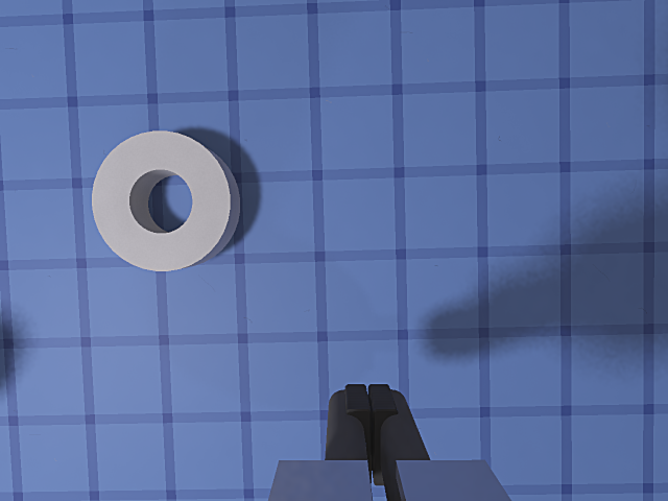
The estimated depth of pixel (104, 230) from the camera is 7.7in.
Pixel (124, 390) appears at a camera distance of 8.6in.
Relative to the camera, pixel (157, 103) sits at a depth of 8.3in.
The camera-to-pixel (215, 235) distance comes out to 7.7in.
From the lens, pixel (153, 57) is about 8.3in away.
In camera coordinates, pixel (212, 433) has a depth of 8.6in.
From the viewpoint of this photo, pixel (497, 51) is 8.1in away.
